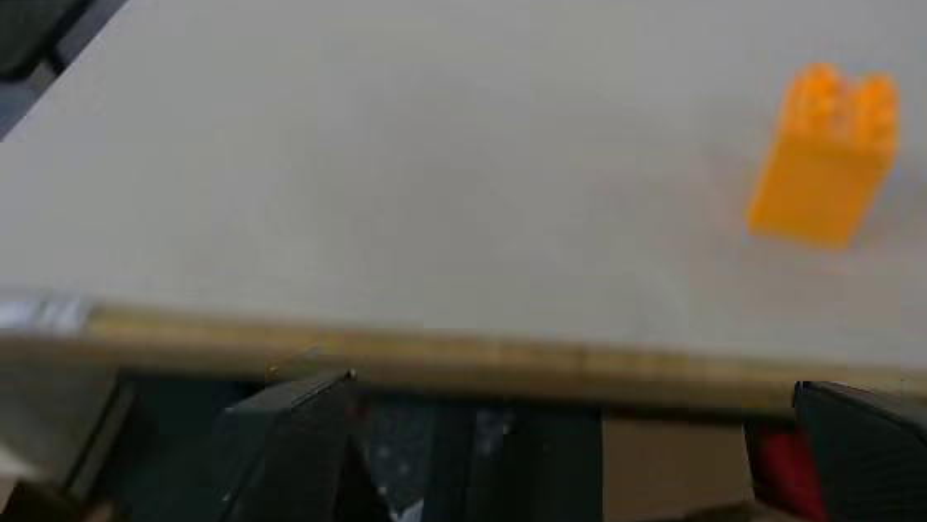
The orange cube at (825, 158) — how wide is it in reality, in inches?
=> 1.3
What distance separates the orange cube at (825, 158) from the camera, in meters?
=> 0.183
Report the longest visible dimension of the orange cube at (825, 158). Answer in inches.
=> 1.9
